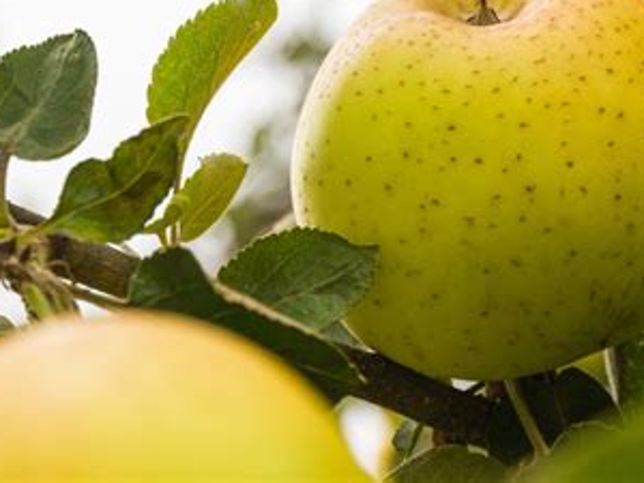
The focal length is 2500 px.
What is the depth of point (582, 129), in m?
0.46
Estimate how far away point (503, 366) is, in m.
0.48
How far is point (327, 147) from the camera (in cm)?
47.6
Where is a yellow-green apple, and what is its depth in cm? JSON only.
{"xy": [511, 166], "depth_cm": 46.0}
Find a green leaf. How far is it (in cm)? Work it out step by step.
Pixel: (241, 318)
Edges: (140, 267), (359, 381)
Size in pixels = √((359 − 140)² + (381 − 267)²) = 247 px
Physical size ≈ 4.1 cm
Distance from the camera = focal length × physical size / size in pixels = 2500 × 4.1 / 247 = 41.5 cm
